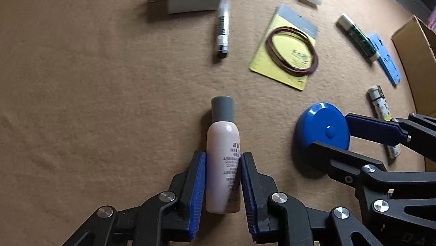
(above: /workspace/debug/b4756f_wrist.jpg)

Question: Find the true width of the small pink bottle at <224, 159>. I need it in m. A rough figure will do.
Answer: About 0.02 m.

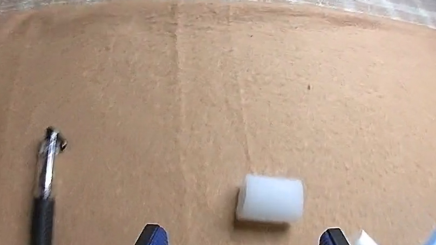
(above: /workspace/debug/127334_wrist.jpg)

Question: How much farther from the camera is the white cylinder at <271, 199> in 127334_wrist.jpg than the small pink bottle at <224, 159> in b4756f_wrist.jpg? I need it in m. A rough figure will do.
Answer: 0.04 m.

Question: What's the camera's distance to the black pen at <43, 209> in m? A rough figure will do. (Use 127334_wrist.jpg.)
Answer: About 0.13 m.

